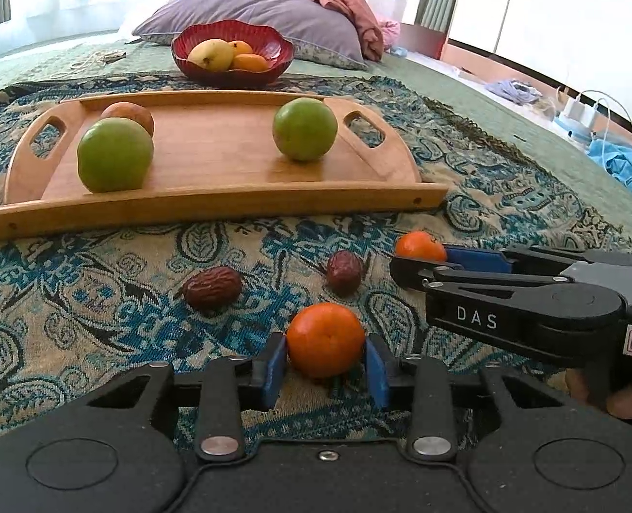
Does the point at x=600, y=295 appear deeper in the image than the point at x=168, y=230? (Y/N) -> N
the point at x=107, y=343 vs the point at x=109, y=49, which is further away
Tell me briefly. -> The point at x=109, y=49 is further away.
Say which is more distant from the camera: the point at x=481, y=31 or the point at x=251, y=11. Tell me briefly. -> The point at x=481, y=31 is more distant.
